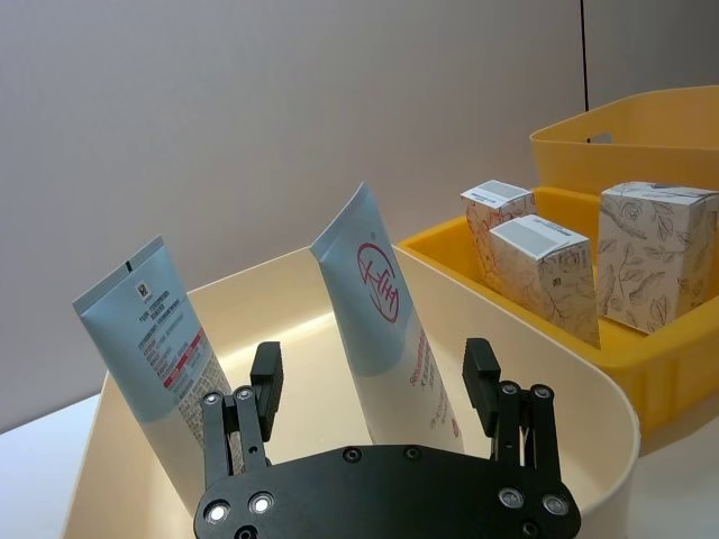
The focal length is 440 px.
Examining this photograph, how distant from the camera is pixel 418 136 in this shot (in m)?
0.497

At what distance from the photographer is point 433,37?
46.7cm

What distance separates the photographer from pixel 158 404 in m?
0.198

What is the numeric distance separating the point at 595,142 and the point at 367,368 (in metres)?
0.489

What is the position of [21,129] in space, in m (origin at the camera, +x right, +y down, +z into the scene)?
(-0.281, -0.118, 0.364)

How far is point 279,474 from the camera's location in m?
0.121

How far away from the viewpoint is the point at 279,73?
1.387 feet

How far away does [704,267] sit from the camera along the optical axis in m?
0.288

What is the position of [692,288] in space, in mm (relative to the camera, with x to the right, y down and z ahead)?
(221, 11, 289)

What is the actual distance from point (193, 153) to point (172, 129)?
0.027 meters

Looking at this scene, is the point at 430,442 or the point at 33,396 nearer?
the point at 430,442

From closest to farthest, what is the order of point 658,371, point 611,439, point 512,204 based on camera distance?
1. point 611,439
2. point 658,371
3. point 512,204

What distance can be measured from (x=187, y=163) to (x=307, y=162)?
0.118m

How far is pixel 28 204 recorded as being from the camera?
38.3 cm

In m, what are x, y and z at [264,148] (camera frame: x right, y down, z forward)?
(-0.094, -0.122, 0.439)

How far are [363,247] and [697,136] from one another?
499 mm

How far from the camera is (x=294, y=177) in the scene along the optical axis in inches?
18.08

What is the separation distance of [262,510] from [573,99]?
1.981 ft

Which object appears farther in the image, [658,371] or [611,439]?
[658,371]

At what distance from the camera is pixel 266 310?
17.75 inches

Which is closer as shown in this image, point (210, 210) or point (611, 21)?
point (210, 210)

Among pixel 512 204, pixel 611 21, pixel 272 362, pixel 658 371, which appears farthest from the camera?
pixel 611 21

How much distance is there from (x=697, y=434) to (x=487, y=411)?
0.175m
